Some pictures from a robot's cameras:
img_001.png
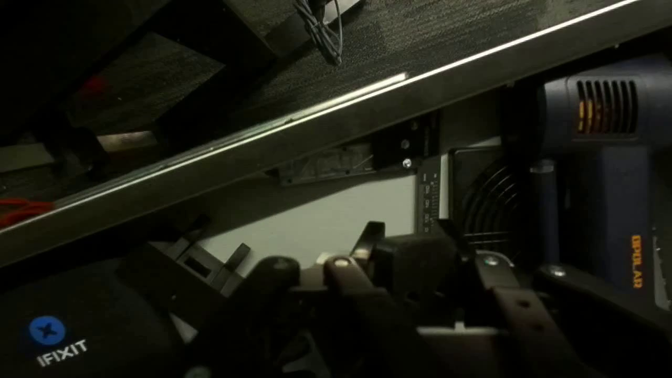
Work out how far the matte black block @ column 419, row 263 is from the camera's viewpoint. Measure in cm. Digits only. 13.1
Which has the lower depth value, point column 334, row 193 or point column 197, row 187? point column 197, row 187
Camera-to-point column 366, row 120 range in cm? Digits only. 18.6
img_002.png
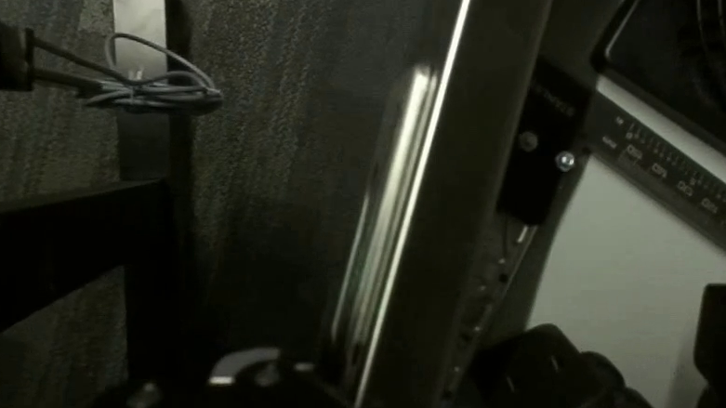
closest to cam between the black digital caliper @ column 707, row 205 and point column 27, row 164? black digital caliper @ column 707, row 205
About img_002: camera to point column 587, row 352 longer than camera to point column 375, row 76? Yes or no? No.
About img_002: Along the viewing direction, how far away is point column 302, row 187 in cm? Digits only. 101.1
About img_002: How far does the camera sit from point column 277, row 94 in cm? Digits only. 99.7
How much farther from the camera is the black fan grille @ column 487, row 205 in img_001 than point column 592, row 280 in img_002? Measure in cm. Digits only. 4.7
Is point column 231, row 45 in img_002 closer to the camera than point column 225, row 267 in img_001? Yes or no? No.
